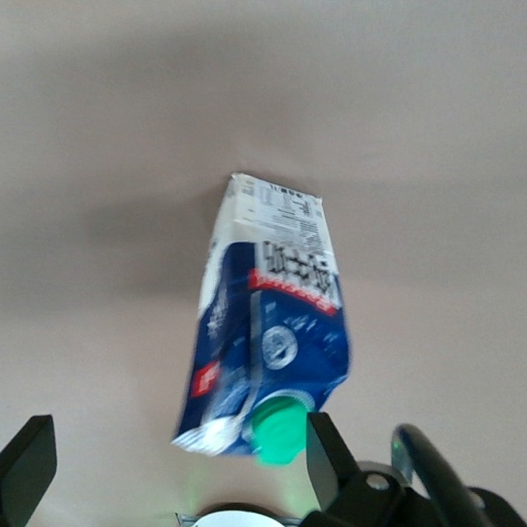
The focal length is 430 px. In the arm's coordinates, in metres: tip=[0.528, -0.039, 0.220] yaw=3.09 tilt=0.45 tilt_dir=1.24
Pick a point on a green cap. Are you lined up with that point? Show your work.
Green cap: at (278, 429)
Spot straight below the gripper: (216, 253)
Gap right in the image ≈ 0.040 m
Gap up in the image ≈ -0.030 m
Image right, in the arm's axes = (cos(yaw), sin(yaw)) = (cos(3.09), sin(3.09)) = (-0.999, 0.052)
Image up, in the arm's axes = (-sin(yaw), cos(yaw)) = (-0.052, -0.999)
Move = gap right * image right + gap up * image up = 0.040 * (-0.999, 0.052) + (-0.030) * (-0.052, -0.999) = (-0.038, 0.032) m
Target = tip + move = (0.528, -0.039) + (-0.038, 0.032) = (0.490, -0.007) m
Length of the move = sqrt((-0.038)^2 + 0.032^2) = 0.050 m
Lined up (within 0.02 m)? 0.050 >= 0.02, so no
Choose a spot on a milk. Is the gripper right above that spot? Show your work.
Milk: at (278, 306)
Spot straight below the gripper: (216, 253)
Gap right in the image ≈ 0.037 m
Gap up in the image ≈ 0.014 m, after correcting for the viewing angle (in raw pixels, the point is below the landing spot)
Image right, in the arm's axes = (cos(yaw), sin(yaw)) = (cos(3.09), sin(3.09)) = (-0.999, 0.052)
Image up, in the arm's axes = (-sin(yaw), cos(yaw)) = (-0.052, -0.999)
Move = gap right * image right + gap up * image up = 0.037 * (-0.999, 0.052) + 0.014 * (-0.052, -0.999) = (-0.038, -0.012) m
Target = tip + move = (0.528, -0.039) + (-0.038, -0.012) = (0.490, -0.051) m
Length of the move = sqrt((-0.038)^2 + (-0.012)^2) = 0.040 m
Lined up (within 0.02 m)? 0.040 >= 0.02, so no
